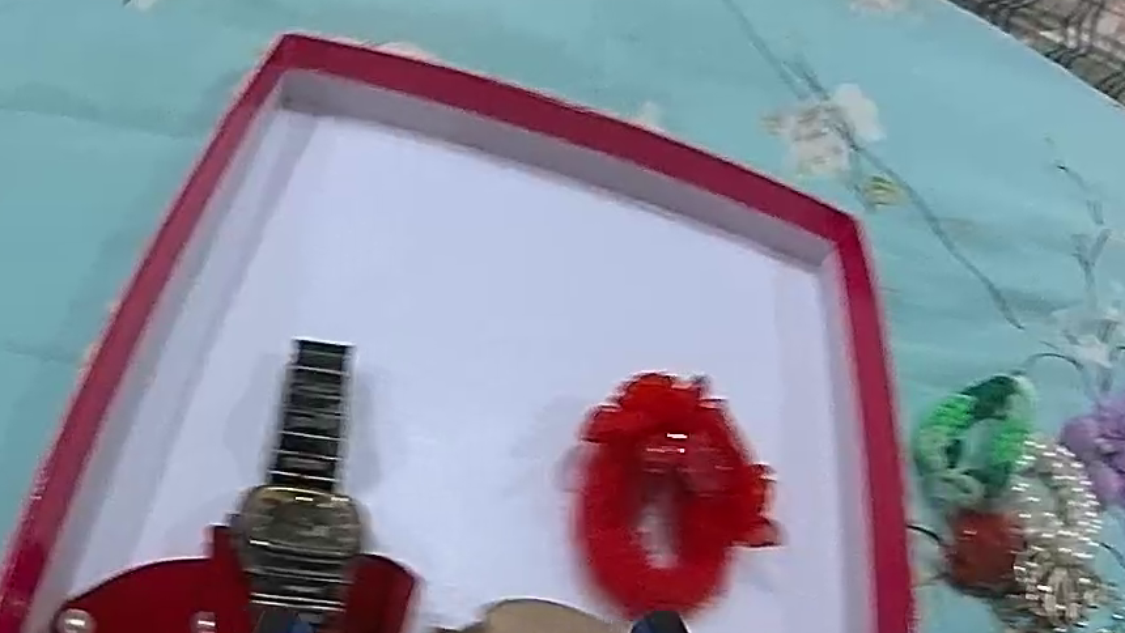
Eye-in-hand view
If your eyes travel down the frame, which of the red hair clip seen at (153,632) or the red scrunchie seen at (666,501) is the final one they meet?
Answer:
the red hair clip
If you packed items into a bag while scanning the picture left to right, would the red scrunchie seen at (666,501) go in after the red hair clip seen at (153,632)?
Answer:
yes
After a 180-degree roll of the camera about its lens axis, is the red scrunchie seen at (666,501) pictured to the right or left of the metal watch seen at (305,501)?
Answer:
left
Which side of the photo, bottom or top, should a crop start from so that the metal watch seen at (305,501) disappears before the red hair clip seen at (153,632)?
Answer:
top
